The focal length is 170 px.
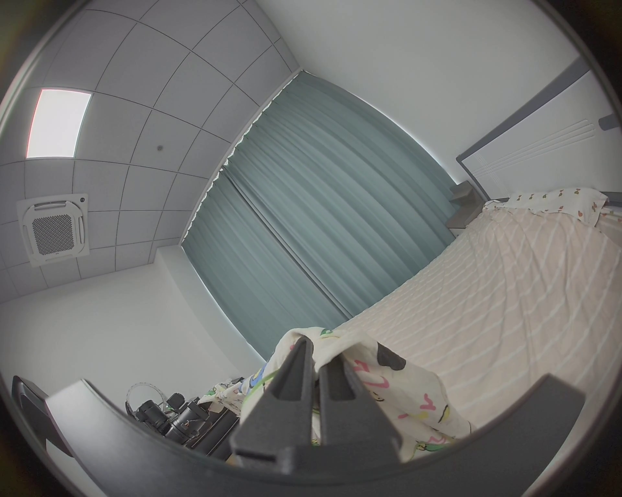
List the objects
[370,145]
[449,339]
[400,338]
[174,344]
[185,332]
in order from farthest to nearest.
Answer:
[185,332] > [174,344] > [370,145] > [400,338] > [449,339]

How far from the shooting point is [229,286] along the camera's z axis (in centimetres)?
228.5

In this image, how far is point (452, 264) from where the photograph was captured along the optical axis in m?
0.880

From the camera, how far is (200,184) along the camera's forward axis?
2.036 metres

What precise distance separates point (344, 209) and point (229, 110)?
1752 millimetres

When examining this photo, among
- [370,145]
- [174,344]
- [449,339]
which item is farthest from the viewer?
[174,344]

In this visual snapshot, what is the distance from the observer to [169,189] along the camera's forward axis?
1686 millimetres

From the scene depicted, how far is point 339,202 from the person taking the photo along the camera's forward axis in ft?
5.352

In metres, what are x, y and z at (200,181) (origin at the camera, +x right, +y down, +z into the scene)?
(-1.548, -0.953, 2.002)

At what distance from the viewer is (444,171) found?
1.254 meters

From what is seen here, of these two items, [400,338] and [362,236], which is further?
[362,236]

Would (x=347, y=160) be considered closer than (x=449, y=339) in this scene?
No

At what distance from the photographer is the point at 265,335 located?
7.207ft

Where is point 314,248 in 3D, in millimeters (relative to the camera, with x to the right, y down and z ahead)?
(41, 0, 1784)

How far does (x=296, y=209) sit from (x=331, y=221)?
410 mm

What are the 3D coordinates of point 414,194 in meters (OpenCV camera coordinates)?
(0.986, -0.512, 1.392)

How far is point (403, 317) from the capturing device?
0.902m

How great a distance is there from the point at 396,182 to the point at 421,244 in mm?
642

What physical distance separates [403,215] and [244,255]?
190.4cm

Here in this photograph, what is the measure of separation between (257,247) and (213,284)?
1114 millimetres

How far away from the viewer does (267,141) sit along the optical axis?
1.797m

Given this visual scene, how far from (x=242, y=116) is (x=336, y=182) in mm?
1472

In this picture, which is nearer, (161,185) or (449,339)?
(449,339)
